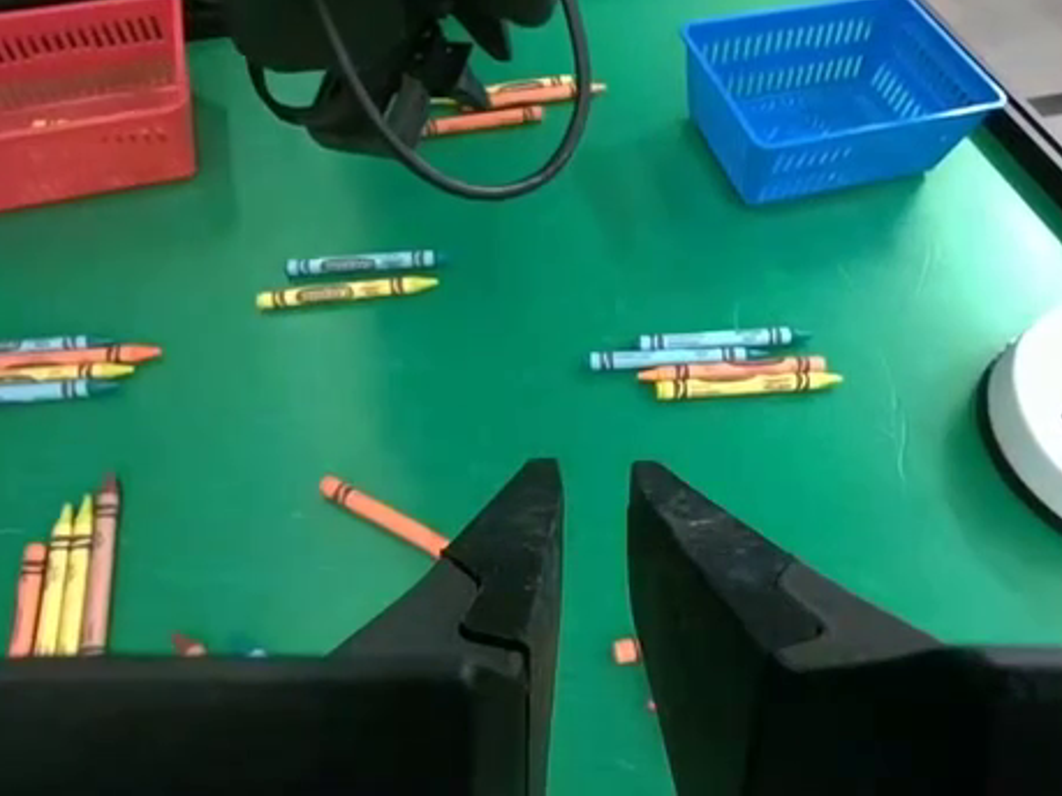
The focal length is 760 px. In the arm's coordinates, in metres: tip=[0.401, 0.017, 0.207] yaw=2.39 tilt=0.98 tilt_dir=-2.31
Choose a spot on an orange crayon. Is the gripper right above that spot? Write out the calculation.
Orange crayon: pixel (338, 491)
Going straight down, the gripper lands at: (578, 748)
Error right in the picture ≈ -0.101 m
Error up in the picture ≈ 0.101 m
Picture right, in the arm's axes = (cos(yaw), sin(yaw)) = (cos(2.39), sin(2.39)) = (-0.731, 0.683)
Picture up, in the arm's axes = (-sin(yaw), cos(yaw)) = (-0.683, -0.731)
Move = error right * picture right + error up * picture up = -0.101 * (-0.731, 0.683) + 0.101 * (-0.683, -0.731) = (0.005, -0.143) m
Target = tip + move = (0.401, 0.017) + (0.005, -0.143) = (0.406, -0.126) m
Distance to move = sqrt(0.005^2 + (-0.143)^2) = 0.143 m
Lined up (within 0.02 m)? 0.143 >= 0.02, so no
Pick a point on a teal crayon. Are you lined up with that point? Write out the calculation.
Teal crayon: pixel (35, 392)
Going straight down, the gripper lands at: (578, 748)
Error right in the picture ≈ -0.252 m
Error up in the picture ≈ 0.149 m
Picture right, in the arm's axes = (cos(yaw), sin(yaw)) = (cos(2.39), sin(2.39)) = (-0.731, 0.683)
Picture up, in the arm's axes = (-sin(yaw), cos(yaw)) = (-0.683, -0.731)
Move = error right * picture right + error up * picture up = -0.252 * (-0.731, 0.683) + 0.149 * (-0.683, -0.731) = (0.082, -0.281) m
Target = tip + move = (0.401, 0.017) + (0.082, -0.281) = (0.483, -0.264) m
Distance to move = sqrt(0.082^2 + (-0.281)^2) = 0.293 m
Lined up (within 0.02 m)? 0.293 >= 0.02, so no
